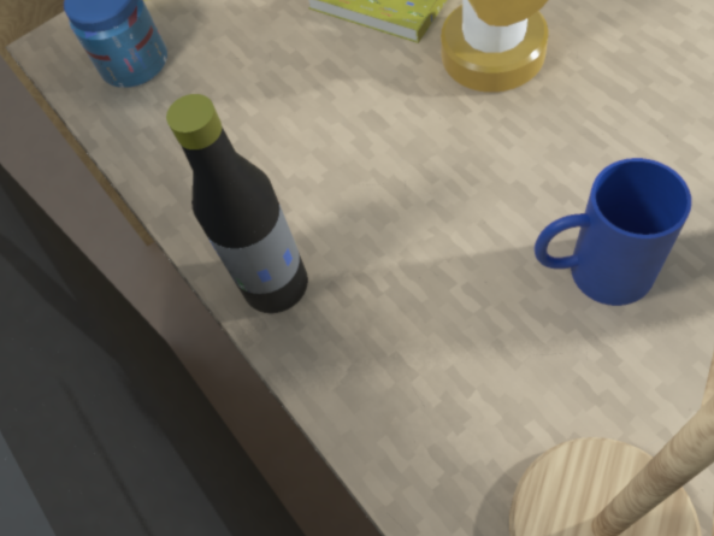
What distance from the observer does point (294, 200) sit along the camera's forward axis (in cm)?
68.5

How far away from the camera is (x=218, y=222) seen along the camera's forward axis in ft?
1.658

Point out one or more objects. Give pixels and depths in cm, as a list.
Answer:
- mug [612, 251]: 52.7 cm
- jar [116, 30]: 71.2 cm
- bottle [239, 210]: 50.0 cm

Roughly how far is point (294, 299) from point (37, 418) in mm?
307

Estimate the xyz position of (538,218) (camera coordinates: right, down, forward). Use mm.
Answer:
(161, -44, 642)

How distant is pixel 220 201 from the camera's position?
493mm

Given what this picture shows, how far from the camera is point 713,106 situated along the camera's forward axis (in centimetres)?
67.5

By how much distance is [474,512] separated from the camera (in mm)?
534

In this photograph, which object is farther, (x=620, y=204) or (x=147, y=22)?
(x=147, y=22)

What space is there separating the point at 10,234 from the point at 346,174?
11.89 inches

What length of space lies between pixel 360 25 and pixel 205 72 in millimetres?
174

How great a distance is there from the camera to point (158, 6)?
835mm

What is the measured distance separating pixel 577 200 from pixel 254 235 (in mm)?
299

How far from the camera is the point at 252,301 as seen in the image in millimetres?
618

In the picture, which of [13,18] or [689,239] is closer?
[689,239]

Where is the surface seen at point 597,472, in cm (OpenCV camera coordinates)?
(17.3, 14.7, 52.3)

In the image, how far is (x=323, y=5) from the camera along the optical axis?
78.8 cm

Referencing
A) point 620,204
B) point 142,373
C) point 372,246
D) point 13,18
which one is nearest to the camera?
point 620,204
